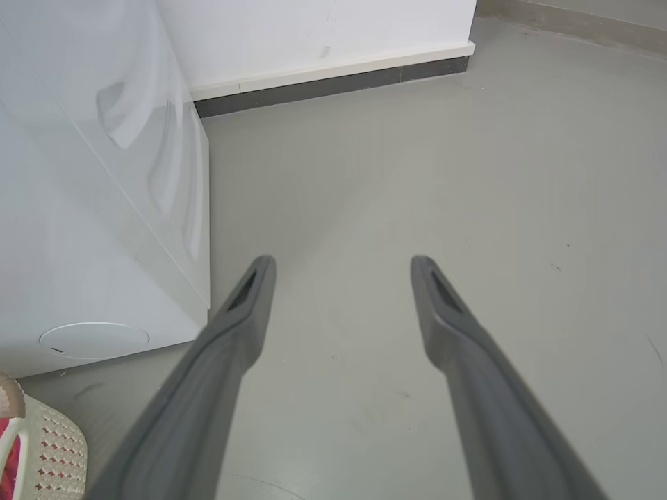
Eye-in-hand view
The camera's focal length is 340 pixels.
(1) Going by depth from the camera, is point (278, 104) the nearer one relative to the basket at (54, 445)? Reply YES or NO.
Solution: NO
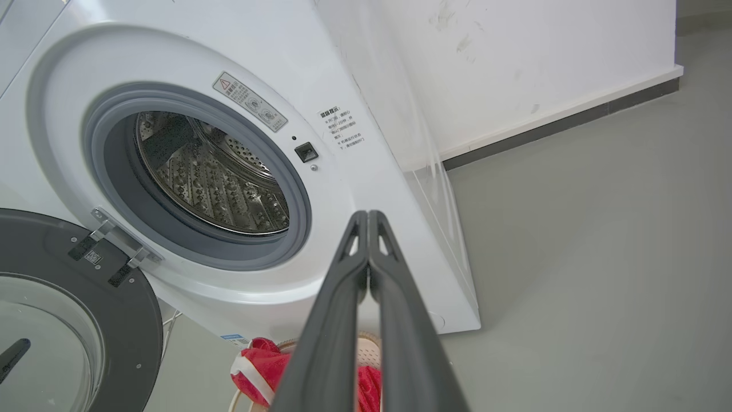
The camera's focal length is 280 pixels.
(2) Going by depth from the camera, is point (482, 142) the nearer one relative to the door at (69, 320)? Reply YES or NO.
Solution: NO
